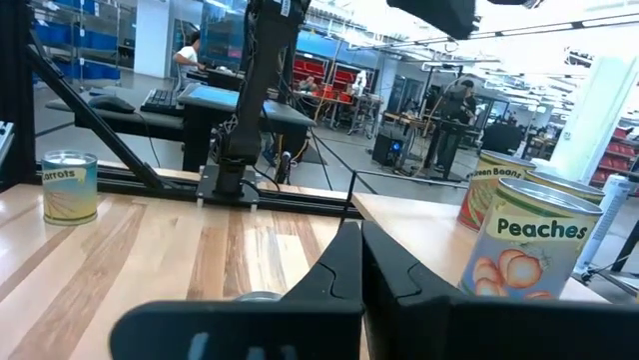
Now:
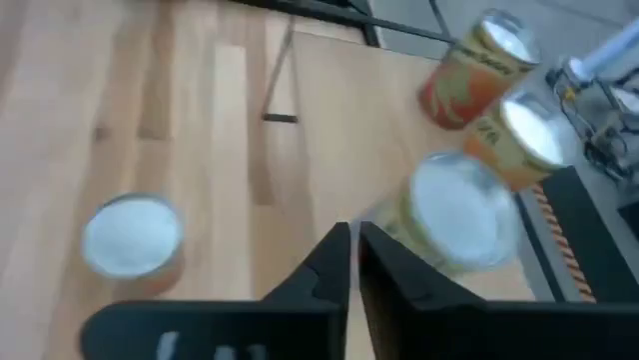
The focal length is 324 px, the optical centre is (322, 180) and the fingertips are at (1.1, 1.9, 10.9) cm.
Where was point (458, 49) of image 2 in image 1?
[476, 174]
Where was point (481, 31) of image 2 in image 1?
[486, 155]
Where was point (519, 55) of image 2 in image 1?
[520, 163]
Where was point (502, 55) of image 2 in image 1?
[508, 164]
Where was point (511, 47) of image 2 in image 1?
[512, 160]
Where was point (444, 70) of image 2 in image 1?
[470, 191]
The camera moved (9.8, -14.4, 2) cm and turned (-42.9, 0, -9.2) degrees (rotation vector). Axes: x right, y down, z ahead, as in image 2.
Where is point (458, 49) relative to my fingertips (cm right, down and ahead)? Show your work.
Match in image 1: (476, 174)
Lens distortion: small
Corrected for the turn = (476, 174) rotated by (42.9, 0, 9.2) degrees = (551, -89)
Disparity in y = -89 - 49 = -138 px
Pixels from centre = -89 - 180 = -269 px
Depth = (focal length * move down - pixels from centre * move ahead) / disparity = (324 * (-14.4) - (-269) * 2) / (-138) = (-4665.6 - (-538)) / (-138) = -4127.6 / (-138) = 29.9 cm
Right of the camera ~ 12.7 cm
Down from the camera ~ -12.2 cm
From the fingertips = (right, down, depth) - fingertips = (12.7, -12.2, 29.9) - (1.1, 1.9, 10.9) = (11.6, -14.1, 19.0) cm
Between the fingers? no
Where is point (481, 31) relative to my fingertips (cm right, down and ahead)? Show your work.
Match in image 1: (486, 155)
Lens distortion: small
Corrected for the turn = (486, 155) rotated by (42.9, 0, 9.2) degrees = (581, -121)
Disparity in y = -121 - 31 = -152 px
Pixels from centre = -121 - 180 = -301 px
Depth = (focal length * move down - pixels from centre * move ahead) / disparity = (324 * (-14.4) - (-301) * 2) / (-152) = (-4665.6 - (-602)) / (-152) = -4063.6 / (-152) = 26.7 cm
Right of the camera ~ 13.3 cm
Down from the camera ~ -12.5 cm
From the fingertips = (right, down, depth) - fingertips = (13.3, -12.5, 26.7) - (1.1, 1.9, 10.9) = (12.2, -14.4, 15.8) cm
Between the fingers? no
